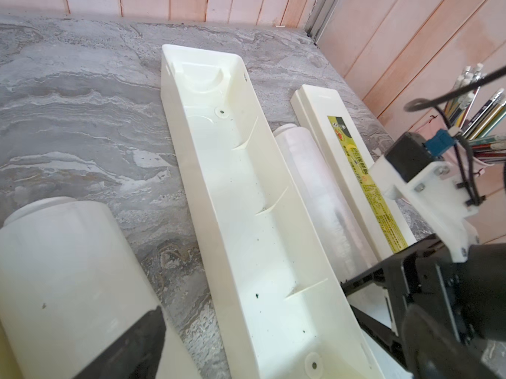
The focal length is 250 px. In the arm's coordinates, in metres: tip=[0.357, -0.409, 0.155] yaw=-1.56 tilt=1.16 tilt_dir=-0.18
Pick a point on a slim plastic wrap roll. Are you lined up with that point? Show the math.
Slim plastic wrap roll: pixel (70, 289)
Spot straight below the gripper: (213, 350)
Error right in the image ≈ -0.091 m
Error up in the image ≈ 0.019 m
Image right, in the arm's axes = (cos(yaw), sin(yaw)) = (cos(-1.56), sin(-1.56)) = (0.011, -1.000)
Image up, in the arm's axes = (-sin(yaw), cos(yaw)) = (1.000, 0.011)
Move = error right × image right + error up × image up = -0.091 × (0.011, -1.000) + 0.019 × (1.000, 0.011) = (0.018, 0.091) m
Goal = tip + move = (0.357, -0.409) + (0.018, 0.091) = (0.375, -0.318) m
Length of the move = √(0.018² + 0.091²) = 0.093 m
Lined up (within 0.02 m)? 0.093 ≥ 0.02, so no
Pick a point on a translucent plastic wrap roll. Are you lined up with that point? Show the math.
Translucent plastic wrap roll: pixel (349, 253)
Spot straight below the gripper: (213, 350)
Error right in the image ≈ 0.122 m
Error up in the image ≈ 0.082 m
Image right, in the arm's axes = (cos(yaw), sin(yaw)) = (cos(-1.56), sin(-1.56)) = (0.011, -1.000)
Image up, in the arm's axes = (-sin(yaw), cos(yaw)) = (1.000, 0.011)
Move = error right × image right + error up × image up = 0.122 × (0.011, -1.000) + 0.082 × (1.000, 0.011) = (0.083, -0.121) m
Goal = tip + move = (0.357, -0.409) + (0.083, -0.121) = (0.440, -0.530) m
Length of the move = √(0.083² + (-0.121)²) = 0.147 m
Lined up (within 0.02 m)? 0.147 ≥ 0.02, so no
